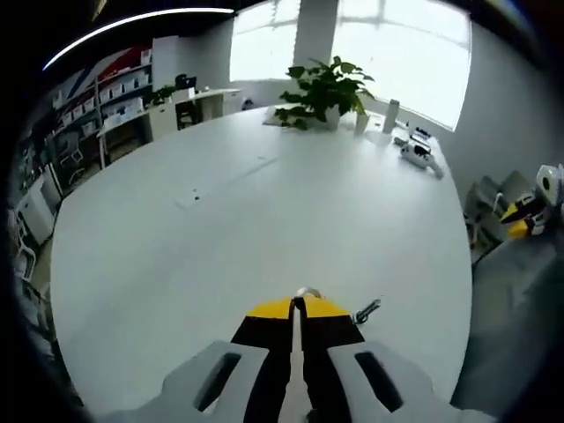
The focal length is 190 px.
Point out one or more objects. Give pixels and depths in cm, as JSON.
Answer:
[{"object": "white desk", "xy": [264, 220], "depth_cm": 32.6}, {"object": "potted plant", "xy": [322, 91], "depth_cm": 66.2}]

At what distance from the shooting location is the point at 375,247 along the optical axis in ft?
0.987

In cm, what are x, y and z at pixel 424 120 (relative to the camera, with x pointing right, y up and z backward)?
(151.3, 109.4, -157.2)

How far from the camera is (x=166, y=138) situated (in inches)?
25.50

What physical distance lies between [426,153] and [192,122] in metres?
3.889

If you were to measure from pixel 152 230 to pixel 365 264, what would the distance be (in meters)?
0.384

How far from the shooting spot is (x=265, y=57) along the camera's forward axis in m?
2.353

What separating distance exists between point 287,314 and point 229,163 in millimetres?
466

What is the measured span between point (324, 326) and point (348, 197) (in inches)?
13.99

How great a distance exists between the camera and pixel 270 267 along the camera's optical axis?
25.9 centimetres

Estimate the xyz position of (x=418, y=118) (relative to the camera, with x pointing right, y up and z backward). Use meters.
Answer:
(1.449, 1.120, -1.611)

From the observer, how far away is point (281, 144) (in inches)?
23.21

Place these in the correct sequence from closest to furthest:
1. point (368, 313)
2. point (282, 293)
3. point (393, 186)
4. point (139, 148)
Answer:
point (368, 313) < point (282, 293) < point (393, 186) < point (139, 148)

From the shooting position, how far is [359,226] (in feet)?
1.104

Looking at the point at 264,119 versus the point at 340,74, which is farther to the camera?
the point at 264,119

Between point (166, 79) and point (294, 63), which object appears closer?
point (294, 63)

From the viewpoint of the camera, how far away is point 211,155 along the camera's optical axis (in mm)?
509

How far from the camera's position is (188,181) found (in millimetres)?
402
